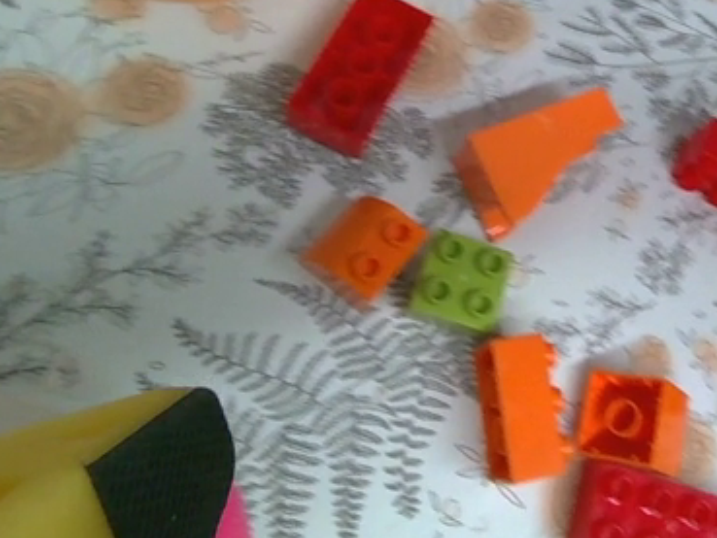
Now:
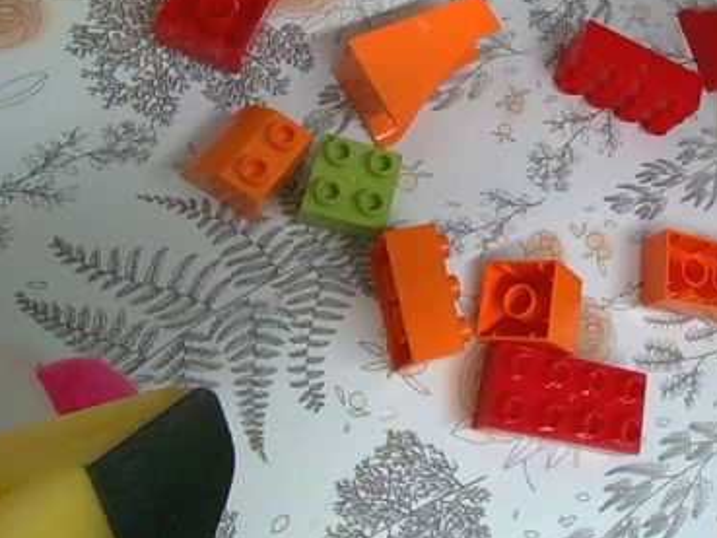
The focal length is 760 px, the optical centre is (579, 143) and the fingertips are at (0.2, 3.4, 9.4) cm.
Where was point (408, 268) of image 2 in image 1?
[512, 379]
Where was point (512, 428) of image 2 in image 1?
out of view
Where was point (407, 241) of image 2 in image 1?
[513, 350]
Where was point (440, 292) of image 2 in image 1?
[542, 405]
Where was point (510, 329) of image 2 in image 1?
[611, 446]
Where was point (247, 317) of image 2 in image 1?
[349, 412]
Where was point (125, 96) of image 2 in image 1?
[251, 177]
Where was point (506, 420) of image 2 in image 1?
out of view
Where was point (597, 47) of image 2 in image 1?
out of view
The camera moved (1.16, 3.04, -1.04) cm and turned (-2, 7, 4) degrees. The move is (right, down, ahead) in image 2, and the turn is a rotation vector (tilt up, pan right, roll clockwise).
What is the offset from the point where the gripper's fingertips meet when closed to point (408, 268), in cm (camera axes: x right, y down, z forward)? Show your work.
Same point in image 1: (512, 379)
Lens distortion: small
Corrected for the turn = (512, 379) rotated by (2, -7, -4) degrees = (434, 361)
Disparity in y = 361 − 268 = 93 px
Pixels from centre = 361 − 143 = 218 px
Depth = (focal length × move down − pixels from centre × move ahead) ÷ disparity = (760 × 3.04 − 218 × (-1.04)) ÷ 93 = (2310.4 − (-226.72)) ÷ 93 = 2537.12 ÷ 93 = 27.3 cm
Right of the camera = (x − centre x) × depth ÷ focal length = (408 − 579) × 27.3 ÷ 760 = -6.1 cm
Down from the camera = (y − centre y) × depth ÷ focal length = (268 − 143) × 27.3 ÷ 760 = 4.5 cm
From the fingertips = (right, down, depth) − fingertips = (-6.1, 4.5, 27.3) − (0.2, 3.4, 9.4) = (-6.3, 1.1, 17.9) cm
Between the fingers? no
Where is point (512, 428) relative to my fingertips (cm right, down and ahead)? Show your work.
Same point in image 1: out of view, so can't triangulate
Depth ≈ 27.6 cm
Right of the camera = (x − centre x) × depth ÷ focal length = (512 − 579) × 27.6 ÷ 760 = -2.4 cm
Down from the camera = (y − centre y) × depth ÷ focal length = (428 − 143) × 27.6 ÷ 760 = 10.3 cm
From the fingertips = (right, down, depth) − fingertips = (-2.4, 10.3, 27.6) − (0.2, 3.4, 9.4) = (-2.6, 6.9, 18.2) cm
Between the fingers? no
